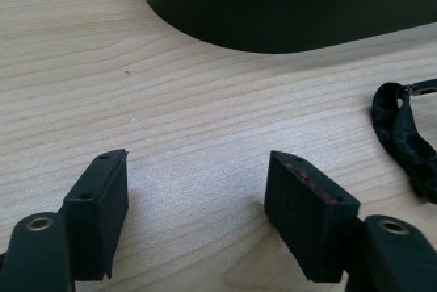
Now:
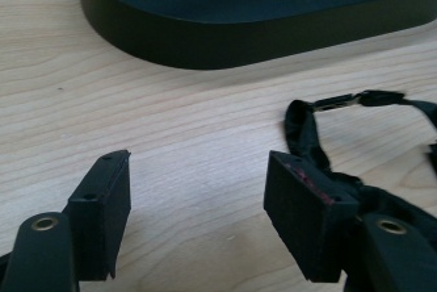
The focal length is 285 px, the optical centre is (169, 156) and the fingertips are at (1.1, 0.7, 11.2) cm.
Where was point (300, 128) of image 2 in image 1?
[394, 113]
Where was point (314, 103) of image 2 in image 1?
[411, 85]
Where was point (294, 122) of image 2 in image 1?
[385, 108]
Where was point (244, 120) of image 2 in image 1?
[325, 106]
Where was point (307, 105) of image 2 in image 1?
[404, 88]
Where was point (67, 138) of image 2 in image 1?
[137, 122]
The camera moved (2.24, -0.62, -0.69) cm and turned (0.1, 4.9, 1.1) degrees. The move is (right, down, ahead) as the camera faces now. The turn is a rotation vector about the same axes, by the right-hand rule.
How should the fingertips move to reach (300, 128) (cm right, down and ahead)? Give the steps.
Match in image 1: (394, 113)
Lens distortion: small
Corrected for the turn = (394, 113) rotated by (-0.1, -4.9, -1.1) degrees = (356, 112)
Shift in x = 356 - 300 = 56 px
Pixels from centre = 356 - 169 = 187 px
Depth = (focal length * move right - pixels from centre * move ahead) / shift = (285 * 2.24 - 187 * (-0.69)) / 56 = (638.4 - (-129.03)) / 56 = 767.43 / 56 = 13.7 cm
Right of the camera = (x - centre x) * depth / focal length = (300 - 169) * 13.7 / 285 = 6.3 cm
Down from the camera = (y - centre y) * depth / focal length = (128 - 156) * 13.7 / 285 = -1.3 cm
From the fingertips = (right, down, depth) - fingertips = (6.3, -1.3, 13.7) - (1.1, 0.7, 11.2) = (5.2, -2.0, 2.5) cm
Between the fingers? no
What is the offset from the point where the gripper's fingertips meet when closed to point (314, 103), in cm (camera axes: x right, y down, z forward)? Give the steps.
Match in image 1: (411, 85)
Lens distortion: small
Corrected for the turn = (411, 85) rotated by (-0.1, -4.9, -1.1) degrees = (370, 86)
Shift in x = 370 - 314 = 56 px
Pixels from centre = 370 - 169 = 201 px
Depth = (focal length * move right - pixels from centre * move ahead) / shift = (285 * 2.24 - 201 * (-0.69)) / 56 = (638.4 - (-138.69)) / 56 = 777.09 / 56 = 13.9 cm
Right of the camera = (x - centre x) * depth / focal length = (314 - 169) * 13.9 / 285 = 7.1 cm
Down from the camera = (y - centre y) * depth / focal length = (103 - 156) * 13.9 / 285 = -2.6 cm
From the fingertips = (right, down, depth) - fingertips = (7.1, -2.6, 13.9) - (1.1, 0.7, 11.2) = (6.0, -3.3, 2.7) cm
Between the fingers? no
